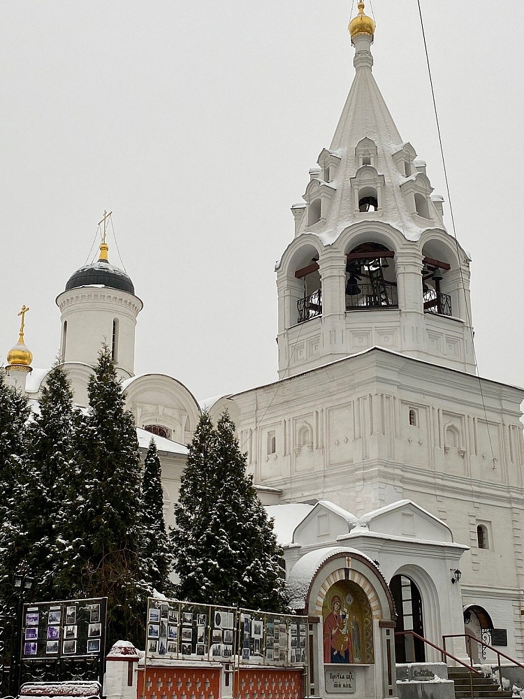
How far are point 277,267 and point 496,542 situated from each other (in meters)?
9.00

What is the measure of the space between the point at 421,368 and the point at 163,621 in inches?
491

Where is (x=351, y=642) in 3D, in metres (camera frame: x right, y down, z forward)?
(1.29, 4.24, 13.18)

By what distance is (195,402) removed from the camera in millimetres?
26562

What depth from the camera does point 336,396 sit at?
21609mm

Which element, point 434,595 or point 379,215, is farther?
point 379,215

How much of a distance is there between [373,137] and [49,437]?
1475 cm

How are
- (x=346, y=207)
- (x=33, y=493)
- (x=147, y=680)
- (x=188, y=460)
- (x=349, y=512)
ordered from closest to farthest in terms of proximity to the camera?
(x=147, y=680) < (x=33, y=493) < (x=188, y=460) < (x=349, y=512) < (x=346, y=207)

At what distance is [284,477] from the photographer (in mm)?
22344

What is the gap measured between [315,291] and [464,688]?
37.8 ft

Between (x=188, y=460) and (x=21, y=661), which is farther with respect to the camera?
(x=188, y=460)

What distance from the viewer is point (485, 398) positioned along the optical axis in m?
22.7

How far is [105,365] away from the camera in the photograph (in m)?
13.7

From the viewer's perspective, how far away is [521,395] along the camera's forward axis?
23188 mm

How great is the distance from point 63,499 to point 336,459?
9722 mm

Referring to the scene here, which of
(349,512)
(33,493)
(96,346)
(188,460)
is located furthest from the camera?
(96,346)

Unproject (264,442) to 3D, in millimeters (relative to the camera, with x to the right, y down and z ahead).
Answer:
(63, 2371, 23281)

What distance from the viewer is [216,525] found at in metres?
14.5

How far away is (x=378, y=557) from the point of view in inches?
671

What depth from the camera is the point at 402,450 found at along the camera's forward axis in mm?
20672

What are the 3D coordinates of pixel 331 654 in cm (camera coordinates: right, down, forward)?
(98, 432, 1288)

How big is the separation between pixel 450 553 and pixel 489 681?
2.75 metres

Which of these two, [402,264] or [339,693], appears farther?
[402,264]
